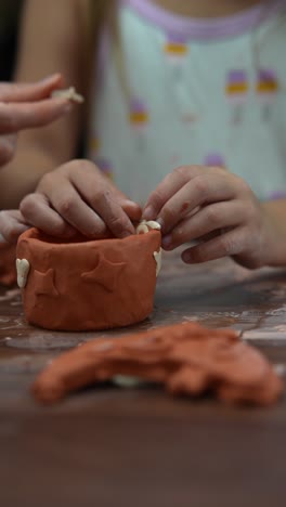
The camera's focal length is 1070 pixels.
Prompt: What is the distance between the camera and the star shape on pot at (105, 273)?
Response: approx. 21.8 inches

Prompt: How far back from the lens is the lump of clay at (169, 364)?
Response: approx. 18.8 inches

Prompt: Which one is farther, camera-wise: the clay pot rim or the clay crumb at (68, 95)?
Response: the clay crumb

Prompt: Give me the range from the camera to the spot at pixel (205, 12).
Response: approx. 33.8 inches

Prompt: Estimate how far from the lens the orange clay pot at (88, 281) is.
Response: approx. 21.8 inches

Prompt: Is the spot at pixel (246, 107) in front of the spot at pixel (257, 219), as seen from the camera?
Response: no

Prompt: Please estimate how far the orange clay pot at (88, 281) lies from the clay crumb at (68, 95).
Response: approx. 6.9 inches

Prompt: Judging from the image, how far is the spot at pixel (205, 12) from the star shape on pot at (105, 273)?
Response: approx. 14.7 inches

